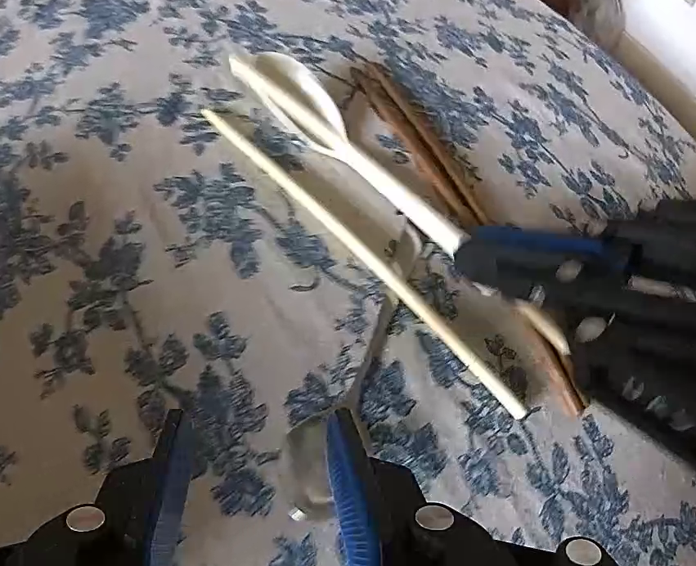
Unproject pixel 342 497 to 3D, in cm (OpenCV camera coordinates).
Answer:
(0.0, 4.1, 9.1)

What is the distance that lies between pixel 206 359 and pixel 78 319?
51mm

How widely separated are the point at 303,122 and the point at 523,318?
0.423 ft

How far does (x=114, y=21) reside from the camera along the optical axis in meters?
0.27

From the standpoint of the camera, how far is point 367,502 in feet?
0.28

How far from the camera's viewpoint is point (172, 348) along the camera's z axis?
0.549 feet

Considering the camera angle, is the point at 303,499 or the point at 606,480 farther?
the point at 606,480

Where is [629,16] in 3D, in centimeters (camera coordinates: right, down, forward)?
(102.5, -91.2, 138.1)

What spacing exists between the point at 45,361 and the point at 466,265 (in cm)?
15.6

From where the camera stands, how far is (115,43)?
0.833 feet

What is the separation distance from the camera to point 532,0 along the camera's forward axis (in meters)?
0.39

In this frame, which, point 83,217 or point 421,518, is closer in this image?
point 421,518

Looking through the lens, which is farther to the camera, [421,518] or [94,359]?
[94,359]

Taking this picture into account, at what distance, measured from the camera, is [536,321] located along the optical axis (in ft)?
0.64

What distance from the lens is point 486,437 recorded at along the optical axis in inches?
6.79

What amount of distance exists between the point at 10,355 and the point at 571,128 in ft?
1.04

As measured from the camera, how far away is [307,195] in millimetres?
211
